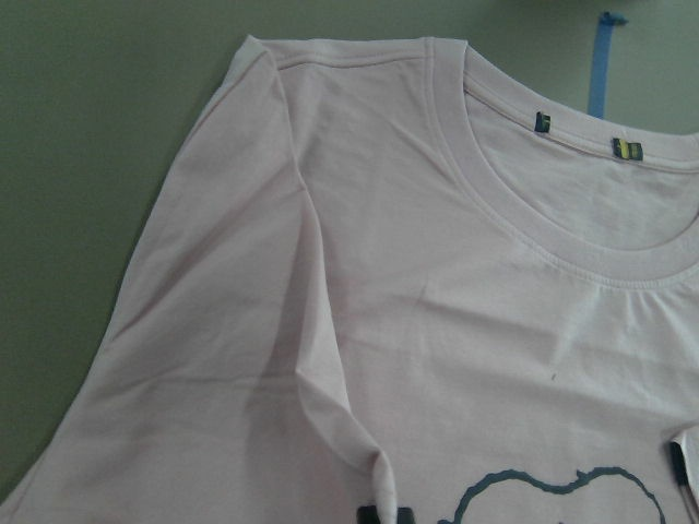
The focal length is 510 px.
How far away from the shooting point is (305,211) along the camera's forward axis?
22.8cm

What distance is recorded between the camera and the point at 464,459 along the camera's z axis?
0.703 feet

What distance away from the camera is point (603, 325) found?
24.7 cm

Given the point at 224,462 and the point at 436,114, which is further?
the point at 436,114

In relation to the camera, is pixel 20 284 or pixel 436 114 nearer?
pixel 20 284

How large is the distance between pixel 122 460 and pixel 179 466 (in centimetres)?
2.0

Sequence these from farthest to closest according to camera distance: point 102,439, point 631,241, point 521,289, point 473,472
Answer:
point 631,241, point 521,289, point 473,472, point 102,439

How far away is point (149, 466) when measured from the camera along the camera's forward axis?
18.7 centimetres

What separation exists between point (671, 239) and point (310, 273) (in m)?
0.195

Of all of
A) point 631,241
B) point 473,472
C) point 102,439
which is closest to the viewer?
point 102,439

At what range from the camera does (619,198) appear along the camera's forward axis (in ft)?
0.882

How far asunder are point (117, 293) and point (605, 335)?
8.72 inches

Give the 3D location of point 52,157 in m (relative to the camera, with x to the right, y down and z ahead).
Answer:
(-0.123, -0.045, 0.210)

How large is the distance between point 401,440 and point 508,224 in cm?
11.5

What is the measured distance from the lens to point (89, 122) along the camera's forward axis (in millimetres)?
217

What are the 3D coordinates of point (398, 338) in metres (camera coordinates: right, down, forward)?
(0.021, 0.032, 0.221)

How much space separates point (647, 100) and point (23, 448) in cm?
34.7

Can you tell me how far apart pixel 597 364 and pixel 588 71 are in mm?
164

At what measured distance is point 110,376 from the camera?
193 millimetres

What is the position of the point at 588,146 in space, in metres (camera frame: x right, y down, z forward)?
(0.128, -0.064, 0.272)

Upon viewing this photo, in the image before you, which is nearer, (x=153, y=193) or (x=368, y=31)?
(x=153, y=193)

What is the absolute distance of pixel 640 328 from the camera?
0.824 ft

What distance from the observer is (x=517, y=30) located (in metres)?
0.283
